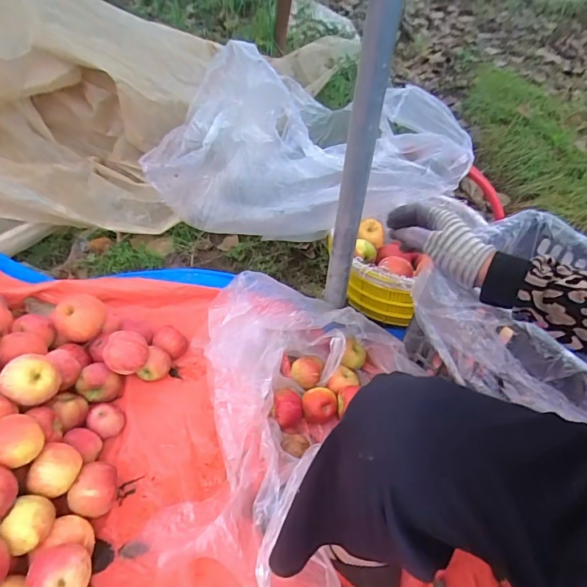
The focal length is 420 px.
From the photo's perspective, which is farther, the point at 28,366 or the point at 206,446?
the point at 206,446

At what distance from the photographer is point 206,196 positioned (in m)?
0.903

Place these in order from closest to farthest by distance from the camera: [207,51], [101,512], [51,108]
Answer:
[101,512], [51,108], [207,51]

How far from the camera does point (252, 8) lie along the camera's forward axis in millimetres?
1414

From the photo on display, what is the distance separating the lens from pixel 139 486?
70.1 centimetres

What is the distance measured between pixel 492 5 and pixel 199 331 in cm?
245.5

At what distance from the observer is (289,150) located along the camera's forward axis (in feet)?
3.005

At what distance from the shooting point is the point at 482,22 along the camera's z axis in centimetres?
225.3

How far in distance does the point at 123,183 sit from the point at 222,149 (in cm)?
35.8

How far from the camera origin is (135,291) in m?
0.926

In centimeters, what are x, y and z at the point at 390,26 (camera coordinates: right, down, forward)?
(14.2, -39.1, 61.8)

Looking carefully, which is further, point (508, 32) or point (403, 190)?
point (508, 32)

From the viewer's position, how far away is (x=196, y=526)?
627 millimetres

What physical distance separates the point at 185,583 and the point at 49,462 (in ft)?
0.849

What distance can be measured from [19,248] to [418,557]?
1.173 m

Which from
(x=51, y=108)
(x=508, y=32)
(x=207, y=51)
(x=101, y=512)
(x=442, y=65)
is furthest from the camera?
(x=508, y=32)

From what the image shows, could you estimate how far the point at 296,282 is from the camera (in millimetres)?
1117

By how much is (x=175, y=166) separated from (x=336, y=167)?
0.333 metres

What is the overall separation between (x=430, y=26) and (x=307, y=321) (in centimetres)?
198.8

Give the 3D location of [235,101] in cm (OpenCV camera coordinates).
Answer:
(-12.5, -41.1, 90.1)

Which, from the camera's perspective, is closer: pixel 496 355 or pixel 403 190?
pixel 496 355

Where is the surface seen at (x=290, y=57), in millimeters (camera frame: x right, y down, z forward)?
(-9, -671, 1198)

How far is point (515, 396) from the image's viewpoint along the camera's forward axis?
2.081 ft
